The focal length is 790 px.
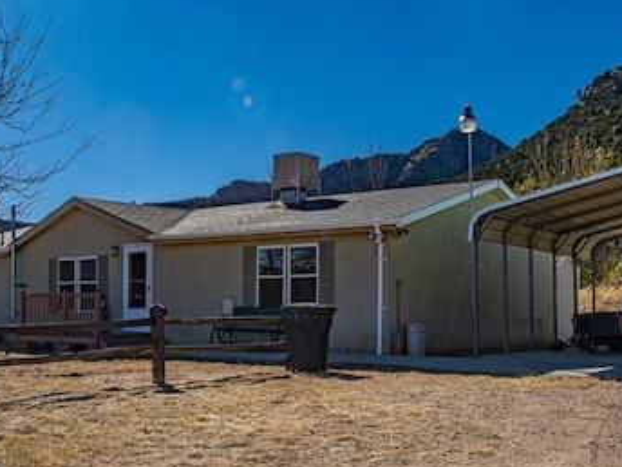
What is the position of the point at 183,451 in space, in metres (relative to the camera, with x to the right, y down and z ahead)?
(-0.96, 1.67, 6.16)

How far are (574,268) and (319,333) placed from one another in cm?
1124

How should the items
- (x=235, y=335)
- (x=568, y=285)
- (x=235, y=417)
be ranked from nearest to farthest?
1. (x=235, y=417)
2. (x=235, y=335)
3. (x=568, y=285)

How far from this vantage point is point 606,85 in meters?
48.6

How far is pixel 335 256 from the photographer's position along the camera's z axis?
49.3 feet

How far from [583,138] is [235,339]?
65.9 feet

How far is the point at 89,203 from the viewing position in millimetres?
18736

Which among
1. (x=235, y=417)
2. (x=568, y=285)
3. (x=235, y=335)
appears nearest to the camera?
(x=235, y=417)

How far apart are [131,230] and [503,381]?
399 inches

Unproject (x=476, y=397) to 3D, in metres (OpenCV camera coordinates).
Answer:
(1.85, 1.83, 8.73)

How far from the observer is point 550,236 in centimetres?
1745

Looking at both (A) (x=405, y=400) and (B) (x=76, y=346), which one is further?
(B) (x=76, y=346)

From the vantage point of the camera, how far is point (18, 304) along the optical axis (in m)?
20.1

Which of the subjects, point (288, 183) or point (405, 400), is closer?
point (405, 400)

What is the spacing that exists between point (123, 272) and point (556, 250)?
9.89m

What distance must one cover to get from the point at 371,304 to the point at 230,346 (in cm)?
448

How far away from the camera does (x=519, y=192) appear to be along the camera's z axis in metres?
29.0

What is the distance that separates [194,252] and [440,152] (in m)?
38.4

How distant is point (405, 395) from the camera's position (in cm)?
894

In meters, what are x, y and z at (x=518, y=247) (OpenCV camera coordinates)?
(4.52, 0.30, 16.99)

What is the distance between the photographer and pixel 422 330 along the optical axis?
1436cm

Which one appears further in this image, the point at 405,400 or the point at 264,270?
the point at 264,270

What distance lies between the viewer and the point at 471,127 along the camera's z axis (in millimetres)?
13484
